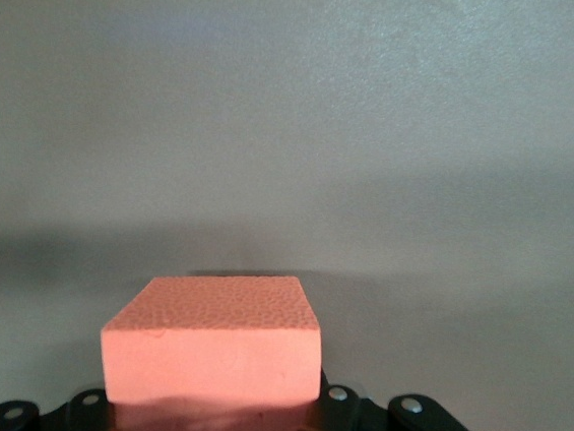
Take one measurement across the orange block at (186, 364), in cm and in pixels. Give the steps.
Real span ≈ 6.0 cm
Opposite edges: (104, 364), (320, 364)
Span in the image = 320 − 104 = 216 px
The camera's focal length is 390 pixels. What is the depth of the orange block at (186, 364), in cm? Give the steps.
Depth = focal length × real span ÷ span in the image = 390 × 6.0 ÷ 216 = 10.8 cm
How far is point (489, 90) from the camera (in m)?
0.163
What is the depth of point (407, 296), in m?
0.179
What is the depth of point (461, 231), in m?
0.173
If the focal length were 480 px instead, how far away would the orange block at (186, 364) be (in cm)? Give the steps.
Depth = focal length × real span ÷ span in the image = 480 × 6.0 ÷ 216 = 13.3 cm
